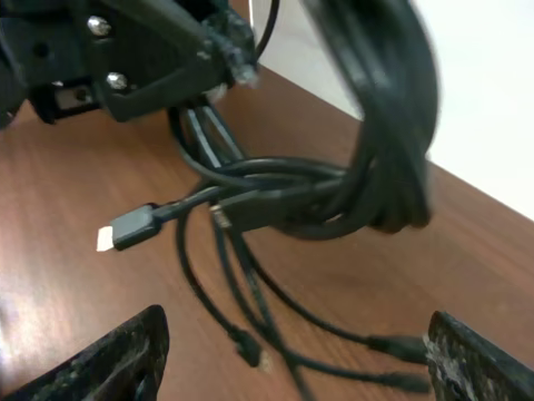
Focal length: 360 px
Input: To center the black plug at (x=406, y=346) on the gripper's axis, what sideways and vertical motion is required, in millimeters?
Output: 126 millimeters right; 272 millimeters down
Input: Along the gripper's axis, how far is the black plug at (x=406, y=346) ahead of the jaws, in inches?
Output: approximately 9.9 inches
